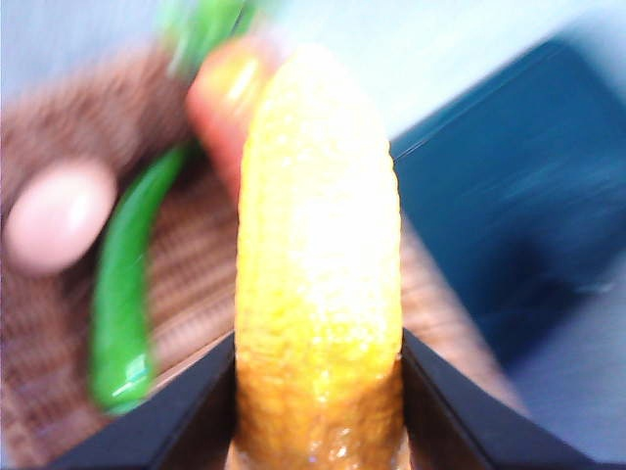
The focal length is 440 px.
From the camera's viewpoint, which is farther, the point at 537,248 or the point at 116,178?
the point at 537,248

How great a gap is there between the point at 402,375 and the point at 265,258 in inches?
1.81

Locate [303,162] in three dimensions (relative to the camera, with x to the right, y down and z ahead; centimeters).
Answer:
(-0.4, -1.6, 9.8)

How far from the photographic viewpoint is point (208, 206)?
0.922 feet

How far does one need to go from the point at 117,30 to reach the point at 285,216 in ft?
0.96

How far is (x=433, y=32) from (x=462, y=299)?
0.21 meters

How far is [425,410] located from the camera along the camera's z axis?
93 millimetres

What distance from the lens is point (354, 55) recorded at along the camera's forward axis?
0.34 meters

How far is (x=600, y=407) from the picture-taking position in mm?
294

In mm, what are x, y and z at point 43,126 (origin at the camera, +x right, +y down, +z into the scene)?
(-144, -57, 232)

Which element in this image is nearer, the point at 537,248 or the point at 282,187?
the point at 282,187

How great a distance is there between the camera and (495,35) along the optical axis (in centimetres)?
35.5

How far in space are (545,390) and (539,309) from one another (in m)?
0.05

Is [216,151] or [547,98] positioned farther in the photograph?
[547,98]

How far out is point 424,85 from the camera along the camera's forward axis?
33.7 centimetres

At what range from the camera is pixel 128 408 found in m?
0.22

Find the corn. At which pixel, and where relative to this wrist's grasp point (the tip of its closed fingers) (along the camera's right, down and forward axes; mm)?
(319, 274), offset (-1, -22, -32)

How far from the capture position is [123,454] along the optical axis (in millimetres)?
70
